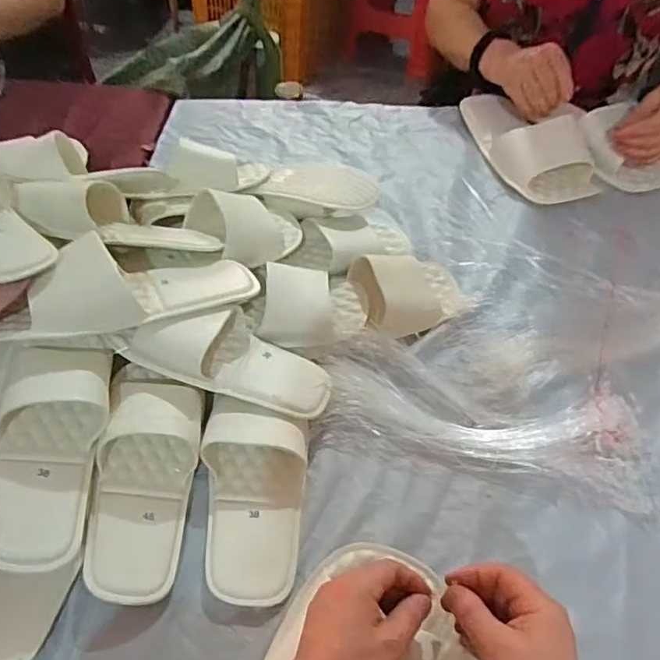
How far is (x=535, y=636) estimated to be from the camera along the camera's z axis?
0.376 metres

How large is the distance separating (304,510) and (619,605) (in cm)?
27.4

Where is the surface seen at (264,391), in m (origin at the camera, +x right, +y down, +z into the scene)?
(-0.065, 0.061, 0.550)

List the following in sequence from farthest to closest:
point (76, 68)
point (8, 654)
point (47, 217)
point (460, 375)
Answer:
point (76, 68)
point (460, 375)
point (47, 217)
point (8, 654)

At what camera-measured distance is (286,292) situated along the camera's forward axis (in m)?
0.623

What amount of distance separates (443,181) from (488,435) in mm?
420

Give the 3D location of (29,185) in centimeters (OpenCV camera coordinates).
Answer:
(-29.7, -14.2, 54.7)

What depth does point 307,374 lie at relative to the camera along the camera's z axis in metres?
0.580

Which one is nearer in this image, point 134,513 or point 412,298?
point 134,513

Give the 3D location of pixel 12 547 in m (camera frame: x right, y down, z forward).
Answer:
(-0.255, 0.174, 0.412)

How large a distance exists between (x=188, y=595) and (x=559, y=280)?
1.849 ft

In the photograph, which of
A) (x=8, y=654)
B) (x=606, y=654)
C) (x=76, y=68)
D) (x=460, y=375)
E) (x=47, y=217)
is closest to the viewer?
(x=8, y=654)

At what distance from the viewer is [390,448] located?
1.877 ft

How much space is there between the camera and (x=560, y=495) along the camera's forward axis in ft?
1.800

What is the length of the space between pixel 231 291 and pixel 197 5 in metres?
1.994

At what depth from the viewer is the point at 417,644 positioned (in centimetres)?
42.2

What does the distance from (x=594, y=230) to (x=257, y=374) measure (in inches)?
19.90

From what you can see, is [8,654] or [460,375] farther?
[460,375]

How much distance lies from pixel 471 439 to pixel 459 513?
77 millimetres

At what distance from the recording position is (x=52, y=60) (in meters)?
1.240

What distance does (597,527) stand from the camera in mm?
533

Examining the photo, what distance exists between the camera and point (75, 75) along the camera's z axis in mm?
1269
